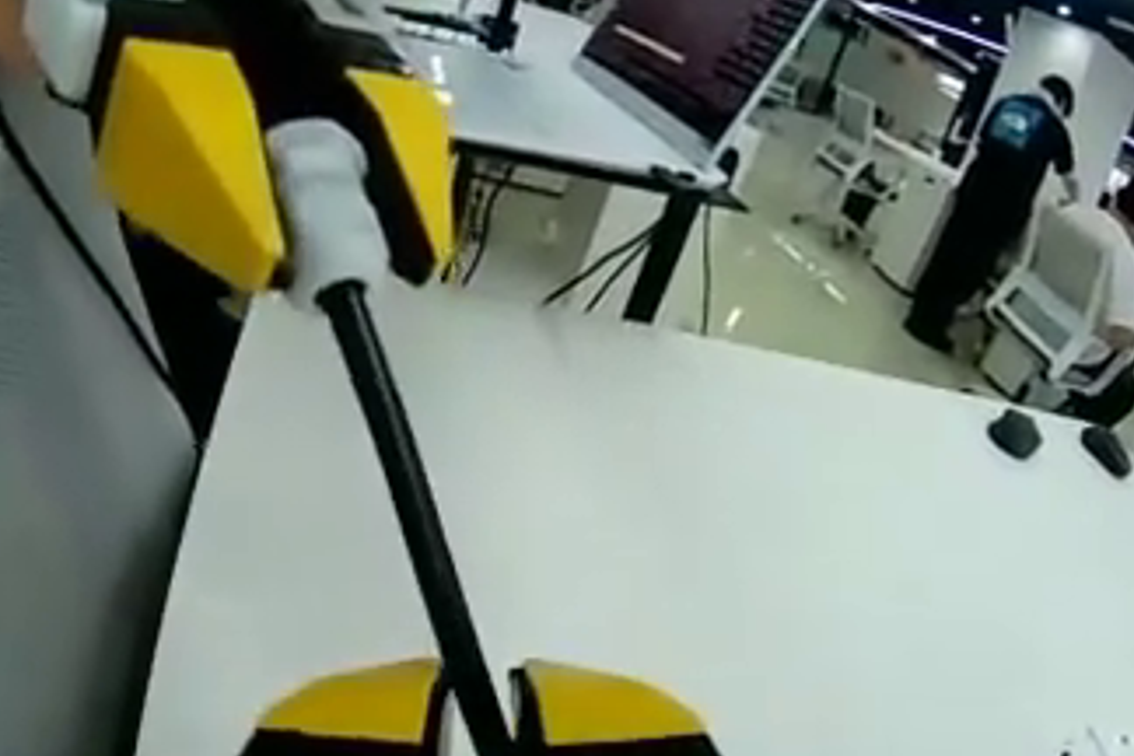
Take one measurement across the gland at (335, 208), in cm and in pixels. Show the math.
Actual span ≈ 1.5 cm
Opposite edges: (283, 216), (370, 203)
Span in pixels = √((370 - 283)² + (216 - 203)²) = 88 px
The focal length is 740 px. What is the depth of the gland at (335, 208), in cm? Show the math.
Depth = focal length · actual span / span in pixels = 740 · 1.5 / 88 = 12.6 cm
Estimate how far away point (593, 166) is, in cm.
53.6
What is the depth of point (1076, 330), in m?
2.046
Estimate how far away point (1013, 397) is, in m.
2.601
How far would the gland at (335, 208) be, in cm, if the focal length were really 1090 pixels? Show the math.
Depth = focal length · actual span / span in pixels = 1090 · 1.5 / 88 = 18.6 cm
